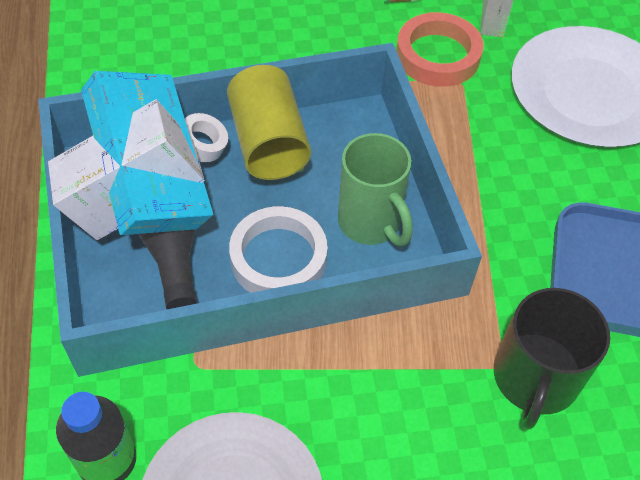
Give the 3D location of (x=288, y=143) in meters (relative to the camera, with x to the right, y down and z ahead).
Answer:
(-0.035, -0.106, 0.946)

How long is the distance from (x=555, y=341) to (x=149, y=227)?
416 mm

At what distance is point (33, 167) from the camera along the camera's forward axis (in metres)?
2.147

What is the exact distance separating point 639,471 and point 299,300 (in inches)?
13.82

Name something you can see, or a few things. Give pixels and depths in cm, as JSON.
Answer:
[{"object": "bottle", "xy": [95, 438], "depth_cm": 69.9}]

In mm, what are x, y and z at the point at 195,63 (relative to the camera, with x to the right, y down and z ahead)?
(-155, -219, 1067)

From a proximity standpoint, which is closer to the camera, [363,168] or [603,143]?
[363,168]

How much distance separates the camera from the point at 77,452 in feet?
2.303

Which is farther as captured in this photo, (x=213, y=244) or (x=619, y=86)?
(x=619, y=86)

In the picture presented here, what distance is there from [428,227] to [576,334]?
0.648ft

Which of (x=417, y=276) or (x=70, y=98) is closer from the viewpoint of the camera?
(x=417, y=276)

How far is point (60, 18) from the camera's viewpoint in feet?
3.627

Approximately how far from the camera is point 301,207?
94.4 cm

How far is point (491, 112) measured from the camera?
1.034 metres

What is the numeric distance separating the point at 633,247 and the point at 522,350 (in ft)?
0.822

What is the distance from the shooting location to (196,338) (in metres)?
0.824

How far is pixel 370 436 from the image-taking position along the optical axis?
80.3 cm

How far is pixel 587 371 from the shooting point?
0.748m
